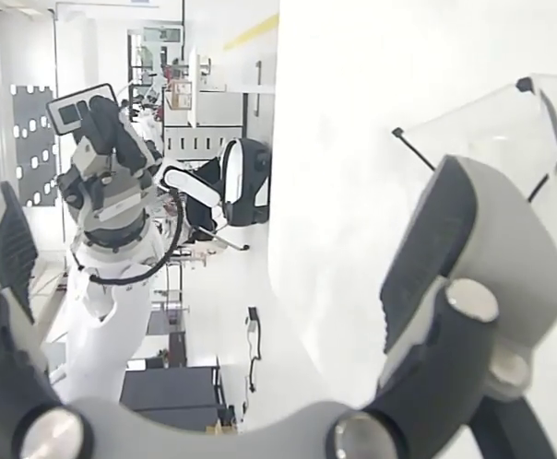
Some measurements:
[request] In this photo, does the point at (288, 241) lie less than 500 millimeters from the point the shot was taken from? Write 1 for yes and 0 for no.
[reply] 0
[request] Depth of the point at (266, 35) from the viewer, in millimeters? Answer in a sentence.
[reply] The point at (266, 35) is at a depth of 3133 millimeters.
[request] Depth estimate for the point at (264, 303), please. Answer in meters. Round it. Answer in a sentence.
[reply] The camera is separated from the point at (264, 303) by 3.70 meters.
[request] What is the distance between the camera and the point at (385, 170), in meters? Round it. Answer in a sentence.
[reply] The estimated depth of the point at (385, 170) from the camera is 0.35 meters.
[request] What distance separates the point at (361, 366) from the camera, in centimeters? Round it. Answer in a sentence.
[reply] The point at (361, 366) is at a depth of 41 centimeters.
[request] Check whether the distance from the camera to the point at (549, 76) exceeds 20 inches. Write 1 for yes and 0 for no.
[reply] 0
